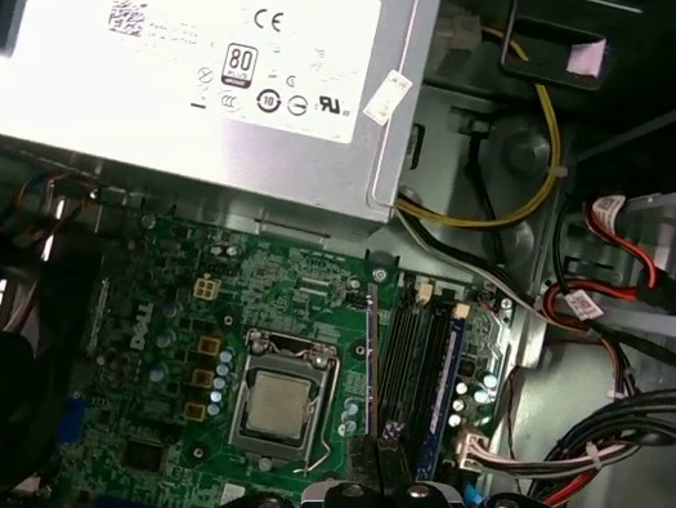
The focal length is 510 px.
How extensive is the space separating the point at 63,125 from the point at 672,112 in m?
0.228

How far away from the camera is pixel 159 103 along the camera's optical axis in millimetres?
144

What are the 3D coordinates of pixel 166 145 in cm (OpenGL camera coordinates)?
(-4.8, 3.1, -14.4)

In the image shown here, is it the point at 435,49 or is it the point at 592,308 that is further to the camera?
the point at 435,49

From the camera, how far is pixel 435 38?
0.689ft

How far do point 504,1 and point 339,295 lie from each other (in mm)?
164

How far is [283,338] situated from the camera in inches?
11.08

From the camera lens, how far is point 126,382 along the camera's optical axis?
0.283 meters

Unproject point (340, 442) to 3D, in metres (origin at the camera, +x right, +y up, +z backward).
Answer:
(0.002, -0.105, -0.283)

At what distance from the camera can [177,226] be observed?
0.286 m

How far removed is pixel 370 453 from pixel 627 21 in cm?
14.5

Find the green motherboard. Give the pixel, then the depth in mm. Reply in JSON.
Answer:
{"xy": [166, 366], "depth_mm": 284}

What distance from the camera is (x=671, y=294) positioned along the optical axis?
210 mm

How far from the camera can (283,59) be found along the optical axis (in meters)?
0.144

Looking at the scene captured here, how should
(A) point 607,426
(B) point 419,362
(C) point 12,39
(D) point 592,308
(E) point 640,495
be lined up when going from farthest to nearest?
1. (E) point 640,495
2. (B) point 419,362
3. (A) point 607,426
4. (D) point 592,308
5. (C) point 12,39

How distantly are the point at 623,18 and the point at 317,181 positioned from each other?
0.101 meters

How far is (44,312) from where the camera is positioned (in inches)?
8.54

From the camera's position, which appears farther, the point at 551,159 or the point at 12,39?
the point at 551,159
